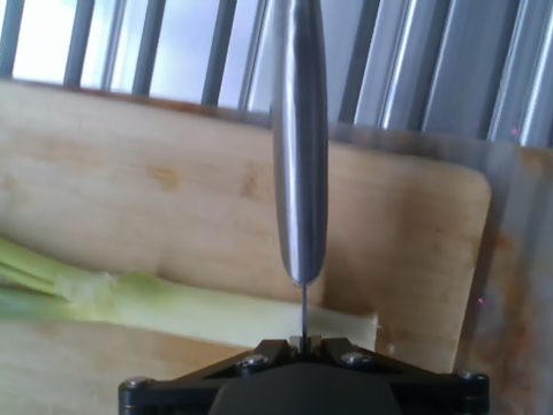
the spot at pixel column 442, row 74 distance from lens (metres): 0.295
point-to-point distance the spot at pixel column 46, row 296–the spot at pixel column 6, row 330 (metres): 0.034
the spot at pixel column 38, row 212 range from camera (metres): 0.301
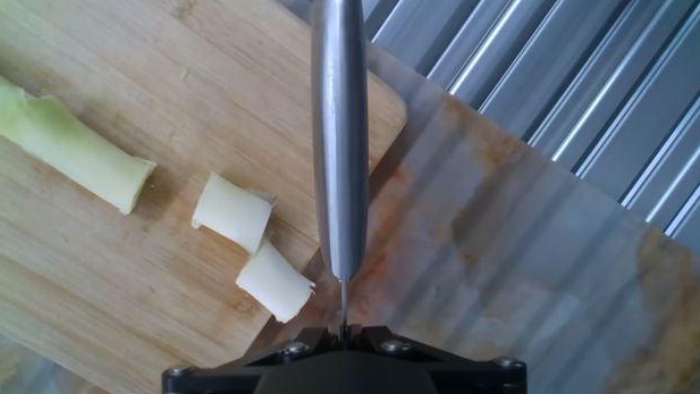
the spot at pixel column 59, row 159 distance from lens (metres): 0.261
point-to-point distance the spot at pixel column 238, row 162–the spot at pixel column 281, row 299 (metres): 0.080
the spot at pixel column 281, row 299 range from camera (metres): 0.286
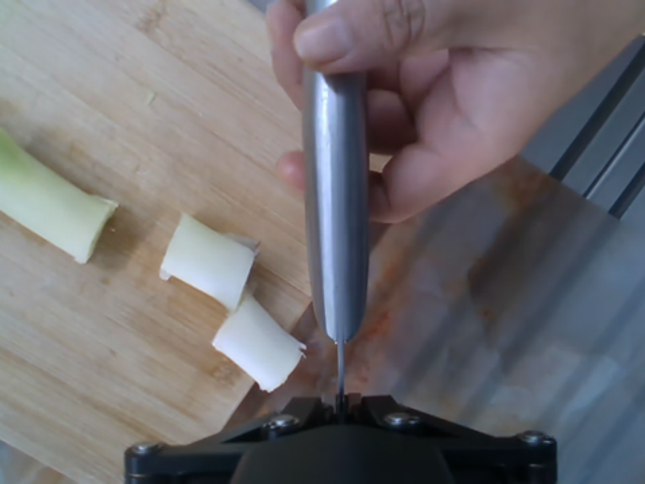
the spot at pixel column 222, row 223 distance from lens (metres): 0.292
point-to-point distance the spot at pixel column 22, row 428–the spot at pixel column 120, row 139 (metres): 0.147
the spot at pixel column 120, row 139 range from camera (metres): 0.283
